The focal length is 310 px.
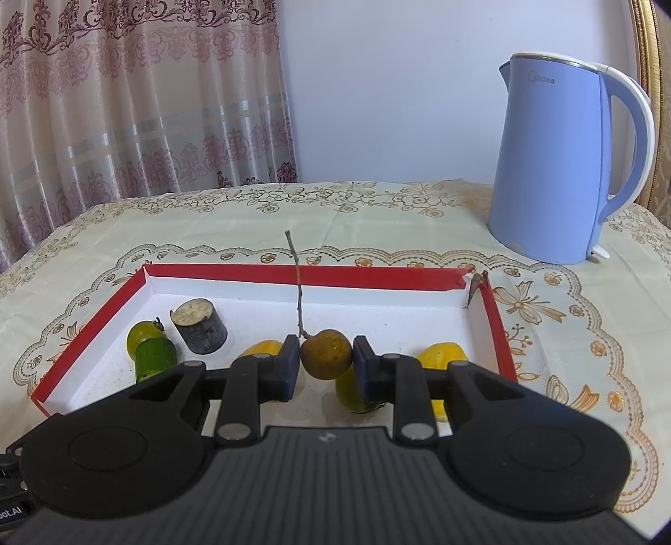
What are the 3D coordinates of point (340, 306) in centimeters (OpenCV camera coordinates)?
(1.2, 3.4, 26.0)

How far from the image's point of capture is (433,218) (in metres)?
0.402

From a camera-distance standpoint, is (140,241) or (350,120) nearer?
(140,241)

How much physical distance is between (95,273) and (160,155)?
0.678 metres

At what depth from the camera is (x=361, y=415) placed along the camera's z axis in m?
0.175

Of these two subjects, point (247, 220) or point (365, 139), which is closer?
point (247, 220)

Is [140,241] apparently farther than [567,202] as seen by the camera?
Yes

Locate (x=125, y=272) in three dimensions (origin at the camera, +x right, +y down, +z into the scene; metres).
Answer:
(-0.263, 0.009, 0.351)

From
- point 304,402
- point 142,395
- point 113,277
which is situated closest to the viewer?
point 142,395

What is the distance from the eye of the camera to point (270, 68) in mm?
1087

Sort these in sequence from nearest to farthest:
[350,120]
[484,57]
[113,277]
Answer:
1. [113,277]
2. [484,57]
3. [350,120]

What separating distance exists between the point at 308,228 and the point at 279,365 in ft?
1.059

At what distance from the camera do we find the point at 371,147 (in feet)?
3.559

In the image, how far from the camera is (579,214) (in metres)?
0.256

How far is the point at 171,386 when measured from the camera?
0.077m

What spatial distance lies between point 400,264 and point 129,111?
3.189ft

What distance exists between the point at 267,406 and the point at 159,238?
349 millimetres

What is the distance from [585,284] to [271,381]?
0.338m

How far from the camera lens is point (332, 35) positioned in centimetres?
91.4

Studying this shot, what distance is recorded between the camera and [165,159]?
2.915 ft

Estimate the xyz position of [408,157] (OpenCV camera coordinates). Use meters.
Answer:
(0.291, -0.381, 1.030)

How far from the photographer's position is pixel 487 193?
46.7 centimetres

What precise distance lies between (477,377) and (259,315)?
20.8 cm
